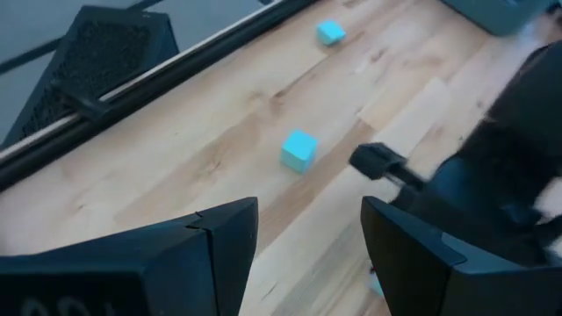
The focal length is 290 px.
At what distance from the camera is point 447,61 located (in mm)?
432

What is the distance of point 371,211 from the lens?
0.09 metres

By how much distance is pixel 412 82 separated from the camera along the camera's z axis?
40.3 centimetres

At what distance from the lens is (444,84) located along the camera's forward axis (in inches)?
16.05

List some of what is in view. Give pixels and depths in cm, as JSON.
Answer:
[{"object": "cyan cube", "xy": [299, 149], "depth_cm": 29.8}]

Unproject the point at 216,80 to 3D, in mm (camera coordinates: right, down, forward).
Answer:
(-88, -105, 371)

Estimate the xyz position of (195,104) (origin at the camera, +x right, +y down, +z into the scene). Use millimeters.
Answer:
(-109, -70, 349)

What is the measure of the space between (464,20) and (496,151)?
43.8 centimetres

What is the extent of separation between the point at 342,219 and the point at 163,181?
19.2 cm

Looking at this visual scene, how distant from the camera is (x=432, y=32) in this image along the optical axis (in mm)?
461

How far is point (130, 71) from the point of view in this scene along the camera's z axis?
0.71m

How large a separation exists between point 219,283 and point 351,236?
247 mm

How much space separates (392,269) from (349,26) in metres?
0.45

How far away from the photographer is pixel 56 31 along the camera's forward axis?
1536mm

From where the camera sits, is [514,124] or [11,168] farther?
[11,168]

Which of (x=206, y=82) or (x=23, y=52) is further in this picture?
(x=23, y=52)

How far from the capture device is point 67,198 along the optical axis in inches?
11.04

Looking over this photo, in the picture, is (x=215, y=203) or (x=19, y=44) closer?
(x=215, y=203)
